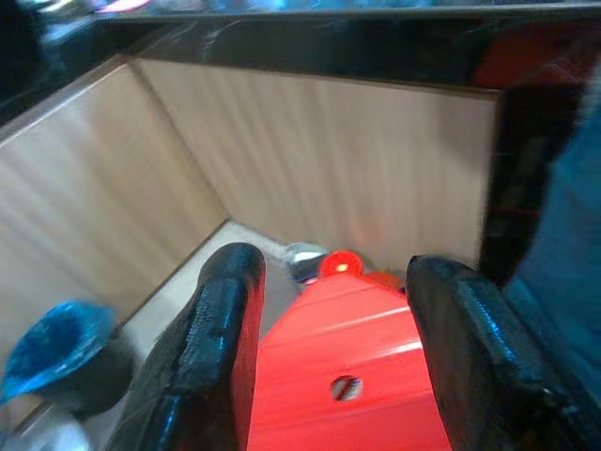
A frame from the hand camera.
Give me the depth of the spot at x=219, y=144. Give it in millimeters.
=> approx. 1012 mm
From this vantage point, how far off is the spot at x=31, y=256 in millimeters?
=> approx. 950 mm
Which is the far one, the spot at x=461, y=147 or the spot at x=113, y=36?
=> the spot at x=113, y=36
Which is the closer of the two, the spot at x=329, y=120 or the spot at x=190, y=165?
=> the spot at x=329, y=120
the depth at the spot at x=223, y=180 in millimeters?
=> approx. 1167 mm
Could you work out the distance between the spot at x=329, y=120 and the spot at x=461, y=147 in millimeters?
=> approx. 243 mm
